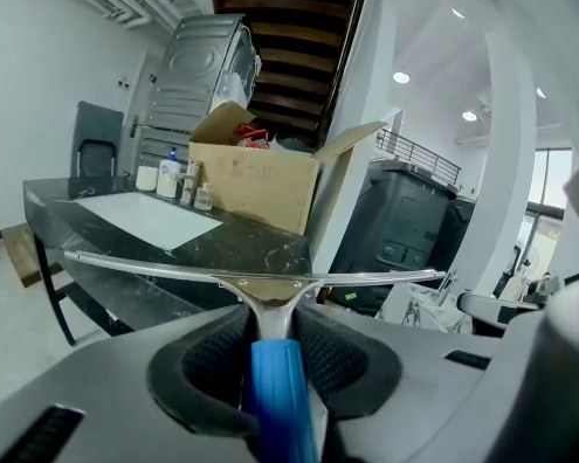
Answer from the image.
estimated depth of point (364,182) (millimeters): 1112
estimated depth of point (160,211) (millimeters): 486
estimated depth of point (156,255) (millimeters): 278
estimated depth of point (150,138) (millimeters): 857
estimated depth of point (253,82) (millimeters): 1159
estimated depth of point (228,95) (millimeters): 915
